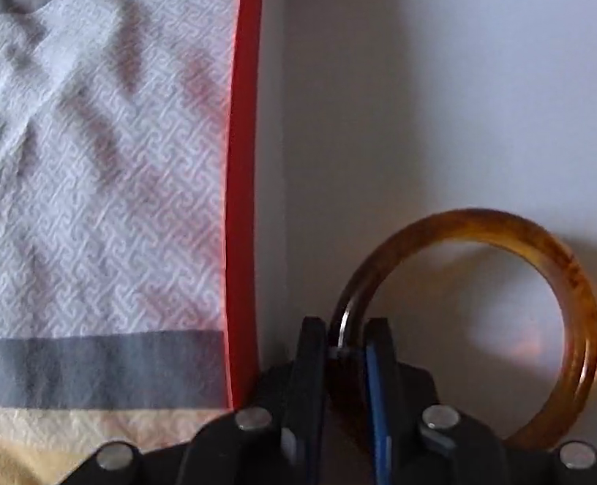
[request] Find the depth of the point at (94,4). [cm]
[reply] 18.8 centimeters
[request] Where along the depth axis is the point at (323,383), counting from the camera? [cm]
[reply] 9.7 centimeters
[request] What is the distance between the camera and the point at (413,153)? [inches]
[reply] 5.4 inches
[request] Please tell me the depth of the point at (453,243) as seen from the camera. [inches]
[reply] 4.9 inches
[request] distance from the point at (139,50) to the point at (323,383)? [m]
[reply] 0.152 meters
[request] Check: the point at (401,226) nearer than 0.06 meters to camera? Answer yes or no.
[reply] No
